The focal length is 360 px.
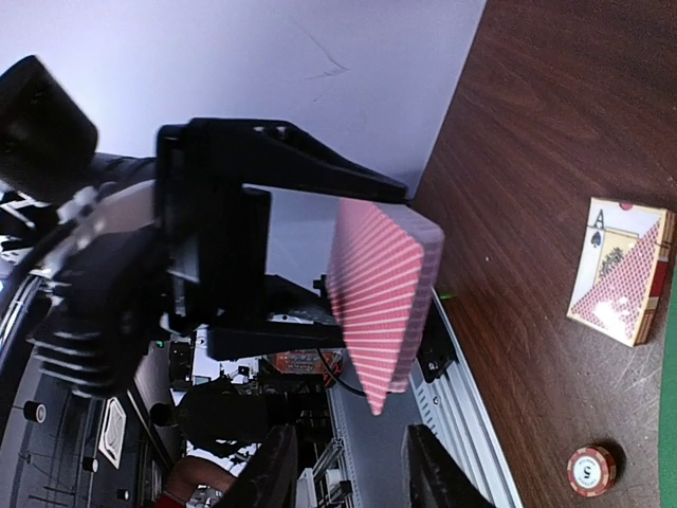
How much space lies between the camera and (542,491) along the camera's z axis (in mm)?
236

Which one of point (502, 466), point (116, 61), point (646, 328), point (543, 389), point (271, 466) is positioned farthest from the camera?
point (116, 61)

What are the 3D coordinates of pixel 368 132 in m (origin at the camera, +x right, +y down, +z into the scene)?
(0.039, -0.184, 0.538)

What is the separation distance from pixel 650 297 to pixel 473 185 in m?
0.259

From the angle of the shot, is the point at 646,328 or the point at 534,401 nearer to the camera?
the point at 646,328

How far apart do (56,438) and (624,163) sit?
484.7 cm

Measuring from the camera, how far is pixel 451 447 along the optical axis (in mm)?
377

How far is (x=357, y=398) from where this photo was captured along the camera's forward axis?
2.318 ft

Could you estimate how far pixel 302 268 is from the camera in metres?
0.718

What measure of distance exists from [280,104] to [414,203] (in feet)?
0.830

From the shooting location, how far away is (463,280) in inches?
16.06

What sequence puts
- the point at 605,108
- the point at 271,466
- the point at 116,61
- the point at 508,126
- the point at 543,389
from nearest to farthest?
the point at 271,466
the point at 605,108
the point at 543,389
the point at 508,126
the point at 116,61

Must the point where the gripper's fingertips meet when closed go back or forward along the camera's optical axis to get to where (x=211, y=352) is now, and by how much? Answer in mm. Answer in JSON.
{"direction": "forward", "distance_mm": 64}

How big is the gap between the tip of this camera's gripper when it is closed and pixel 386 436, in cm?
53.5

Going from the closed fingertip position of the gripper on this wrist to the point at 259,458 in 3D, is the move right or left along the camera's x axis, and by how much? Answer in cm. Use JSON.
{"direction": "left", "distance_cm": 2.1}

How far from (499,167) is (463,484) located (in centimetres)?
35.3

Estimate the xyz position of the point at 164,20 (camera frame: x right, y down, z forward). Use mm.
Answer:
(-244, -314, 377)

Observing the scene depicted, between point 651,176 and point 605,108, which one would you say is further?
point 605,108

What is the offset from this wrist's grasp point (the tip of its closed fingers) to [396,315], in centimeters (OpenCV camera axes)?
(1.5, -3.4, 2.1)

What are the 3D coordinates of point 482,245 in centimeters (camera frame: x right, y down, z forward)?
(15.4, -0.7, 37.8)

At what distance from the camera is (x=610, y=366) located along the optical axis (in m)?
0.204

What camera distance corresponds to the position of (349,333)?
15.4cm

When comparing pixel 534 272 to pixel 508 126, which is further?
pixel 508 126

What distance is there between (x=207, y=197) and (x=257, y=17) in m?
0.396

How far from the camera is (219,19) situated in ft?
1.288

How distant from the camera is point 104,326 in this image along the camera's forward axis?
0.237 ft

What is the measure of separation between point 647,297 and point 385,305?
18.4 centimetres
